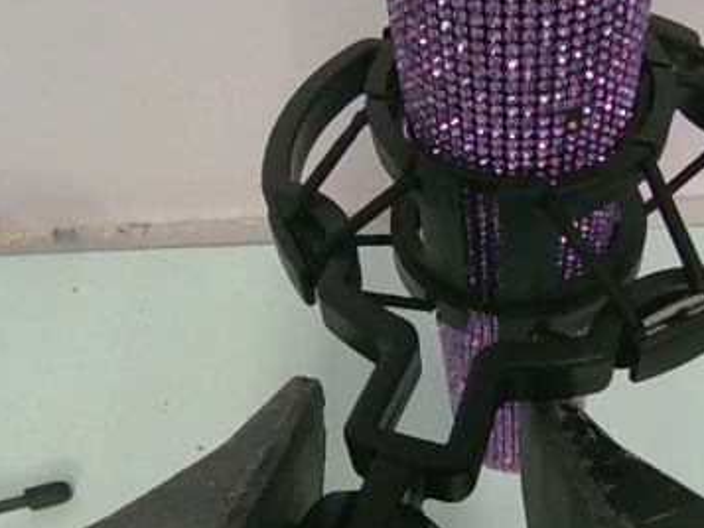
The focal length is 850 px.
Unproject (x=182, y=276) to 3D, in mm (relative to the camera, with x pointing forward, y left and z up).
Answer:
(541, 104, -8)

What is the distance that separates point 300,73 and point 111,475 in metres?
0.241

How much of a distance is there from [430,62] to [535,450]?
0.059 m

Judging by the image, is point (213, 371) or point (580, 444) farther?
point (213, 371)

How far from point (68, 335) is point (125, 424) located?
0.253 feet

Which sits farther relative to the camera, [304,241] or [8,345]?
[8,345]

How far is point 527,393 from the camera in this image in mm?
128

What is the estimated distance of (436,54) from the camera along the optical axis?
123 millimetres

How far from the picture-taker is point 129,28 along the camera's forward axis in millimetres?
458

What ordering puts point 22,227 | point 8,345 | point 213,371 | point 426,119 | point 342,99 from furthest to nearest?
point 22,227, point 8,345, point 213,371, point 342,99, point 426,119

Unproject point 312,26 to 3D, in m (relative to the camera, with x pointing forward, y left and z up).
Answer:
(0.449, 0.019, 0.123)

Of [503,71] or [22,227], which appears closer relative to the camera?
[503,71]

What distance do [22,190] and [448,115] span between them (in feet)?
1.615

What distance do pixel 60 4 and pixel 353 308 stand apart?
370 millimetres

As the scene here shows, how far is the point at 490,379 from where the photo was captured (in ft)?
0.406

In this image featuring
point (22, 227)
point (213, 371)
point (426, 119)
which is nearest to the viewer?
point (426, 119)

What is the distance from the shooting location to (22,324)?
537 mm

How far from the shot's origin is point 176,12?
448 mm

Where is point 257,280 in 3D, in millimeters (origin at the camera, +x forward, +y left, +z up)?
(530, 57, -11)

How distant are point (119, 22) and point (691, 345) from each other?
39.4cm

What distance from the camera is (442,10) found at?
116 millimetres

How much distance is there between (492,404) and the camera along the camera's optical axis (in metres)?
0.121

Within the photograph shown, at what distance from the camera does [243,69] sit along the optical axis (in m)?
0.475
